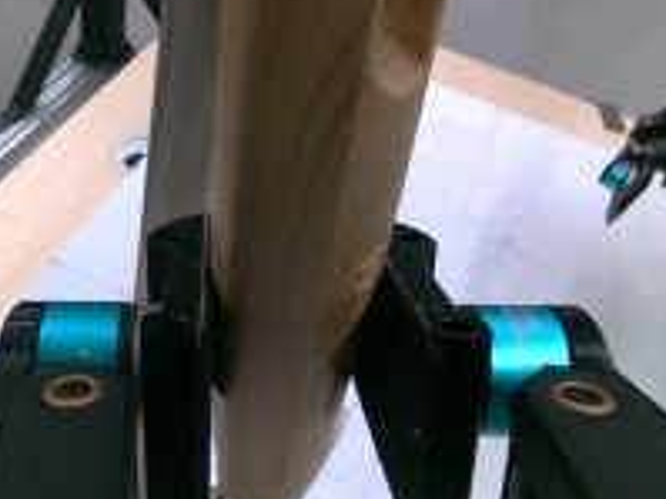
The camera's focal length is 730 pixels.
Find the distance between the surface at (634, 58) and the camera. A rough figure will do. 2200 millimeters.
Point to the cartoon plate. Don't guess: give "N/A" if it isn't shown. N/A
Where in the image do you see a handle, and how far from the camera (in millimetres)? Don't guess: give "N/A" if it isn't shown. (306, 142), 73 millimeters
